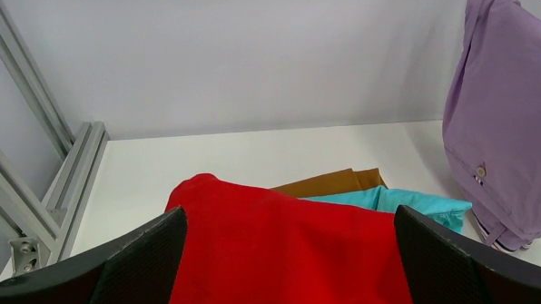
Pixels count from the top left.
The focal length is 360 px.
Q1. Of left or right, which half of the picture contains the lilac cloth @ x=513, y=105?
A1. Right.

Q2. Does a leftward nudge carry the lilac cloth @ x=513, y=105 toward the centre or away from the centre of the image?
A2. Toward the centre.

